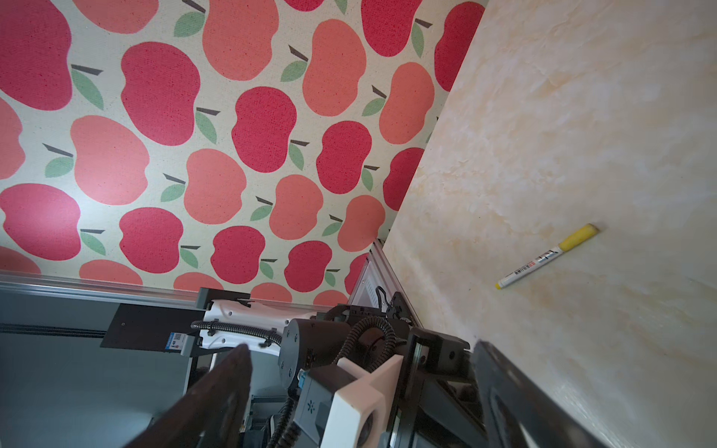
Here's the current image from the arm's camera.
- the surface at (78, 182)–the yellow cap at (578, 238) distance: 903 mm.
- the surface at (350, 132)–the surface at (444, 21) distance: 329 mm.
- the surface at (226, 186)–the surface at (553, 121) distance: 667 mm.
